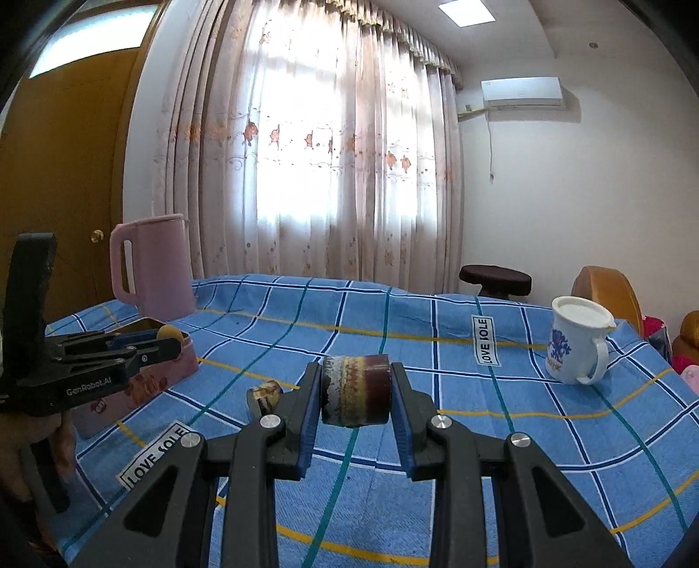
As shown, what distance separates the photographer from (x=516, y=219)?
201.9 cm

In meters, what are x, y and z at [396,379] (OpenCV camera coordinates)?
(0.018, 0.032, 0.103)

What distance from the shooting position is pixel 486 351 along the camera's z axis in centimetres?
35.9

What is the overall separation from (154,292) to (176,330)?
13.80 inches

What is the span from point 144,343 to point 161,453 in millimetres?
104

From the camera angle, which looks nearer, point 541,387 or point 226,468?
point 226,468

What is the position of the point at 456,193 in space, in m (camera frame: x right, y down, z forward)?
(0.944, -0.970, 2.169)

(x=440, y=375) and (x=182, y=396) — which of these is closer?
(x=182, y=396)

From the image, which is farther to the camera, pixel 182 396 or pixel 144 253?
pixel 144 253

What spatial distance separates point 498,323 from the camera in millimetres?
373

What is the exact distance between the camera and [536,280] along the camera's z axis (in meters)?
1.979

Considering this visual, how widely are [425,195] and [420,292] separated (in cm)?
79.8

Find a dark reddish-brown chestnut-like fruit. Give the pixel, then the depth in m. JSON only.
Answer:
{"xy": [355, 391], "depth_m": 0.106}

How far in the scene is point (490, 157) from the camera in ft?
6.672

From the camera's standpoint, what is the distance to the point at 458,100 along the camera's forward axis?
202.1 cm

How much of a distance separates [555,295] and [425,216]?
1358 mm

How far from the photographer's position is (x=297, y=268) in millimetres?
1393

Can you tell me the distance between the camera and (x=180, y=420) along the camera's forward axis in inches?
8.36
